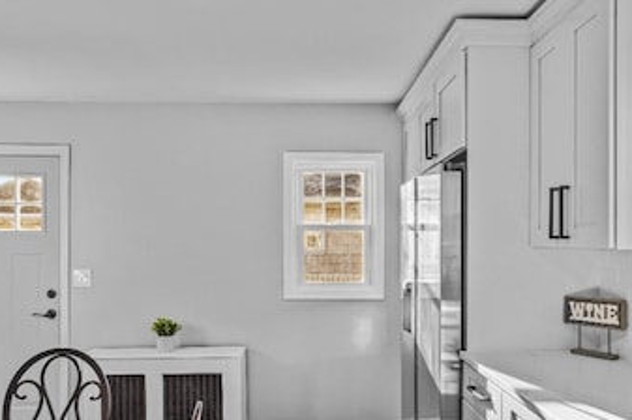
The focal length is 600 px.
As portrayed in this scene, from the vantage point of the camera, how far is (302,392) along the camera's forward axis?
4246mm

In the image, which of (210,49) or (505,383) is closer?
(505,383)

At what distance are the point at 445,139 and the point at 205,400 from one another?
2.35 metres

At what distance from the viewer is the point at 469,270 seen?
2679 mm

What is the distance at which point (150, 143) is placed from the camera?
4373 mm

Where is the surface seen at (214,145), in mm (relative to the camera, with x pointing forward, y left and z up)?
(4384, 730, 453)

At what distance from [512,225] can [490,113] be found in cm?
52

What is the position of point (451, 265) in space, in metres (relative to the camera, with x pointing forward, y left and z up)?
(2.69, -0.61, -0.26)

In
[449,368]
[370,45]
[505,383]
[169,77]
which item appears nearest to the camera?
[505,383]

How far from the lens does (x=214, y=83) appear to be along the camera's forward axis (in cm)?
388

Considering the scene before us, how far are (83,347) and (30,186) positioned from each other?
1208 millimetres

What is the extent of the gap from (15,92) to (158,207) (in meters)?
1.17

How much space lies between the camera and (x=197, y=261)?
4.32m

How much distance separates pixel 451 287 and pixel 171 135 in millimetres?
2531

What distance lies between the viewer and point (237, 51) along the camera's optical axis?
3271mm

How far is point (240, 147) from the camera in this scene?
4.39 metres

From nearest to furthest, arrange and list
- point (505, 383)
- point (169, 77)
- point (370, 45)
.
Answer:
1. point (505, 383)
2. point (370, 45)
3. point (169, 77)

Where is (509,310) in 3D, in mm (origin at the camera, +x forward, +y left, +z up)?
(2704, -886, -465)

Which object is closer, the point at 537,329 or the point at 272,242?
the point at 537,329

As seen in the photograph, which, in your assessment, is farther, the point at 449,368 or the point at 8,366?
the point at 8,366

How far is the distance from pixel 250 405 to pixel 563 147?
2.86m

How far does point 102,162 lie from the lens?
434 cm

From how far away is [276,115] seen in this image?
14.5 ft
